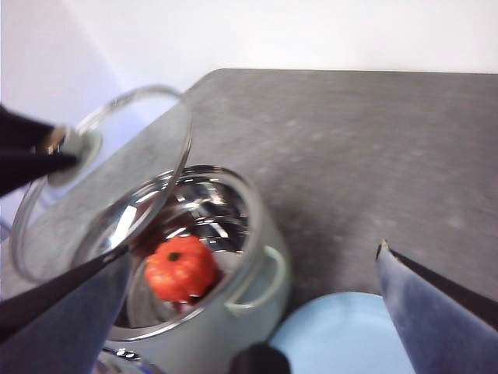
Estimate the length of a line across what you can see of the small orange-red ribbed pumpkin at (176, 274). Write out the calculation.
Physical span ≈ 7.9 cm
Endpoints: (155, 294), (207, 246)
Apparent span = sqrt((207 - 155)^2 + (294 - 246)^2) = 71 px
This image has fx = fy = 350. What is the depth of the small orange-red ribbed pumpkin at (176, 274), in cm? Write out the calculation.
Depth = focal length * physical span / apparent span = 350 * 7.9 / 71 = 38.9 cm
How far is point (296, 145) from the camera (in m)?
0.66
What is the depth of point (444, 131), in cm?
55.2
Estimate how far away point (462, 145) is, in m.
0.52
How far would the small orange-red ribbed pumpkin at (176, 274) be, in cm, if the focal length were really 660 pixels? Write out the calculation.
Depth = focal length * physical span / apparent span = 660 * 7.9 / 71 = 73.4 cm
